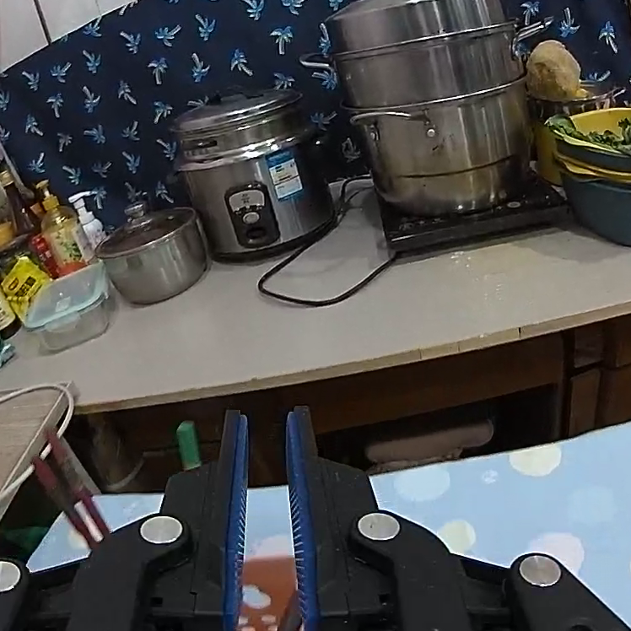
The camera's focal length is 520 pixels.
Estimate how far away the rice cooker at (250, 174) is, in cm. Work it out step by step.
Actual size ≈ 22.4 cm
Edge pixels: (190, 194), (317, 152)
Size in the image = √((317 - 190)² + (194 - 152)²) = 134 px
Depth = focal length · actual size / size in the image = 520 · 22.4 / 134 = 86.9 cm
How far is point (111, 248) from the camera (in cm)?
85.8
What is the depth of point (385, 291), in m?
0.68
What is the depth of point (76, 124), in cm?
110.0
